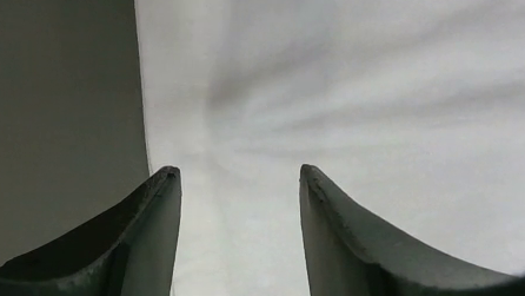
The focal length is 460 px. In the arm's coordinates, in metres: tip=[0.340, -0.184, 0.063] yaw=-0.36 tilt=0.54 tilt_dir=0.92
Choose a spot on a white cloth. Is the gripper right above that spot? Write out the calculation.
White cloth: pixel (374, 10)
Where the gripper would land: (222, 130)
Gap right in the image ≈ 0.058 m
Gap up in the image ≈ 0.047 m
Image right, in the arm's axes = (cos(yaw), sin(yaw)) = (cos(-0.36), sin(-0.36)) = (0.936, -0.352)
Image up, in the arm's axes = (-sin(yaw), cos(yaw)) = (0.352, 0.936)
Move = gap right · image right + gap up · image up = 0.058 · (0.936, -0.352) + 0.047 · (0.352, 0.936) = (0.071, 0.024) m
Target = tip + move = (0.340, -0.184) + (0.071, 0.024) = (0.411, -0.160) m
Length of the move = √(0.071² + 0.024²) = 0.075 m
Lined up (within 0.02 m)? 0.075 ≥ 0.02, so no
